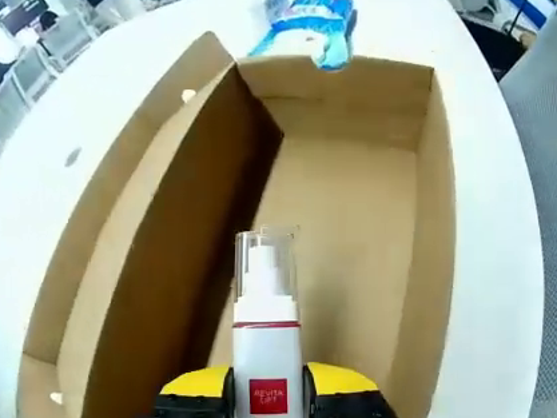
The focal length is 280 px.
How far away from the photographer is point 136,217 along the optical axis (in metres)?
0.15

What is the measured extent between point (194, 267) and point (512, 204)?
27.5cm

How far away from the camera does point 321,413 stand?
2.59 inches

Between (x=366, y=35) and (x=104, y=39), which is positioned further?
(x=104, y=39)

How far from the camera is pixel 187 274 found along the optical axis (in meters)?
0.18

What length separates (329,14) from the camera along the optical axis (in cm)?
33.8

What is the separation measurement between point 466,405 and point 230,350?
18.0cm

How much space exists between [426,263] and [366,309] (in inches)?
2.30

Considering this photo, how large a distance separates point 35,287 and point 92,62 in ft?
2.25

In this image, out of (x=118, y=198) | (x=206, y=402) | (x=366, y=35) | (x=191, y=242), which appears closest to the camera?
(x=206, y=402)

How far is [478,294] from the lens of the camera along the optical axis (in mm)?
165

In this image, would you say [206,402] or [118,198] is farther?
[118,198]

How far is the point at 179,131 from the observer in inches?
7.36

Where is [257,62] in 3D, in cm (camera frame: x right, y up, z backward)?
(-1.6, 11.4, -19.7)

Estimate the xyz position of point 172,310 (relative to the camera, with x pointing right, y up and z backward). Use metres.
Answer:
(-0.069, -0.065, -0.165)

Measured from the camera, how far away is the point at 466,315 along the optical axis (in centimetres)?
16.0

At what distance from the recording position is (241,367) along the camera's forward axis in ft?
0.32

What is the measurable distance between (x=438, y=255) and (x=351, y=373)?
2.82 inches

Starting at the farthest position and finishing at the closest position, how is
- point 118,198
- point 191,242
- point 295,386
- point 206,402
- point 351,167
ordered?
point 118,198, point 351,167, point 191,242, point 295,386, point 206,402

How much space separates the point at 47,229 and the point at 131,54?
45.4 cm

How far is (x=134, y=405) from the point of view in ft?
0.41

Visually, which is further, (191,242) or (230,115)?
(230,115)

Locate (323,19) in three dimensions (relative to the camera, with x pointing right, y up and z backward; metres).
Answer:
(0.065, 0.270, -0.330)
